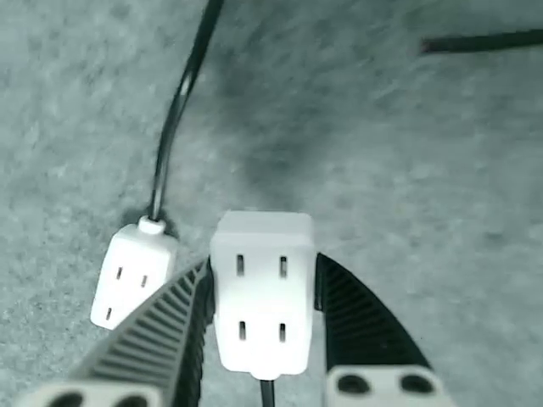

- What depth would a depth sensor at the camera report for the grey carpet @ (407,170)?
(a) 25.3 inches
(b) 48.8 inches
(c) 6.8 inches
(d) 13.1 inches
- (c) 6.8 inches
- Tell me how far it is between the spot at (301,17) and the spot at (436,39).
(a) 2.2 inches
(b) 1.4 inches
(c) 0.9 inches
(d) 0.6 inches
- (a) 2.2 inches
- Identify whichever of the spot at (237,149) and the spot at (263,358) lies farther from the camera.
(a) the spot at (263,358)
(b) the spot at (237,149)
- (b) the spot at (237,149)
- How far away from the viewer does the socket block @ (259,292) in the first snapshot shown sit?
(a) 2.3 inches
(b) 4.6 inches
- (b) 4.6 inches
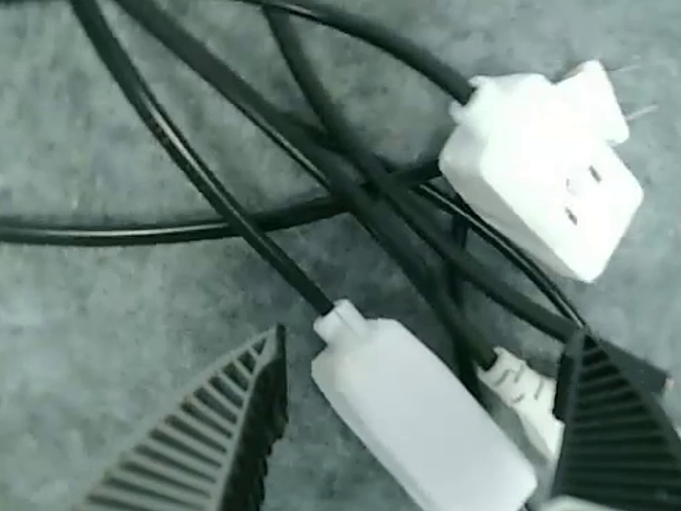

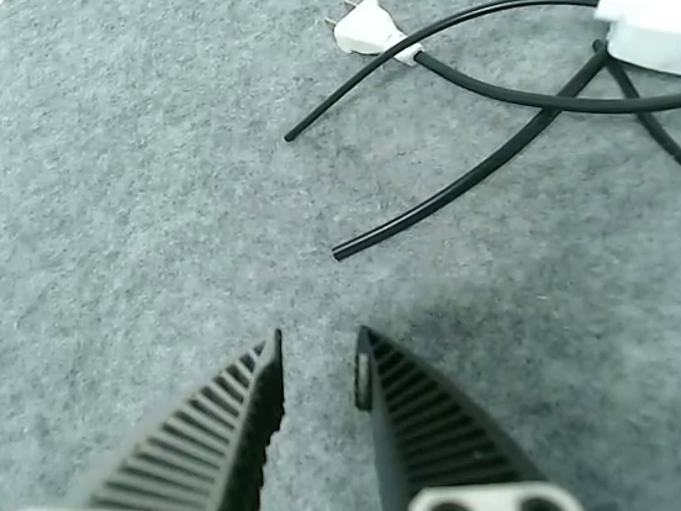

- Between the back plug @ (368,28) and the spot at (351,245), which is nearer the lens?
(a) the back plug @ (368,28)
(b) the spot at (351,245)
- (b) the spot at (351,245)
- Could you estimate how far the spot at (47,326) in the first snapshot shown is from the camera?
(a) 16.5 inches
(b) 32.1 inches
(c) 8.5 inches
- (c) 8.5 inches
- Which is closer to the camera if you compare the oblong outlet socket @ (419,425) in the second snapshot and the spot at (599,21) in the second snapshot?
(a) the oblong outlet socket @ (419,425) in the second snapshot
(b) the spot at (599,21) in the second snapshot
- (a) the oblong outlet socket @ (419,425) in the second snapshot
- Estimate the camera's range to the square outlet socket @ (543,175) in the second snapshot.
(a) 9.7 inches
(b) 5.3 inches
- (b) 5.3 inches
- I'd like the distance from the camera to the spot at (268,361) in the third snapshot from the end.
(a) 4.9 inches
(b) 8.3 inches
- (a) 4.9 inches
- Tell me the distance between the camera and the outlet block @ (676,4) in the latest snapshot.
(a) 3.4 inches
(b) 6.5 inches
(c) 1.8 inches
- (b) 6.5 inches
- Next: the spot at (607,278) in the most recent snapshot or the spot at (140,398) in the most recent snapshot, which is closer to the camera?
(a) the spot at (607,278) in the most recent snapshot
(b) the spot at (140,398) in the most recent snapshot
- (a) the spot at (607,278) in the most recent snapshot
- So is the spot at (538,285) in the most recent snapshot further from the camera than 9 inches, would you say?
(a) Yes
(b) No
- (b) No
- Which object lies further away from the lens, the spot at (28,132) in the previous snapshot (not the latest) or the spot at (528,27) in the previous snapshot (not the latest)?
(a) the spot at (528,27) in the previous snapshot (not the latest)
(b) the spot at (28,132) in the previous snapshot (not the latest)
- (a) the spot at (528,27) in the previous snapshot (not the latest)
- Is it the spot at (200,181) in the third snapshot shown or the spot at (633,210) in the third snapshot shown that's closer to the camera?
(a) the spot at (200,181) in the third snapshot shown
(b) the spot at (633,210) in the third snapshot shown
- (b) the spot at (633,210) in the third snapshot shown
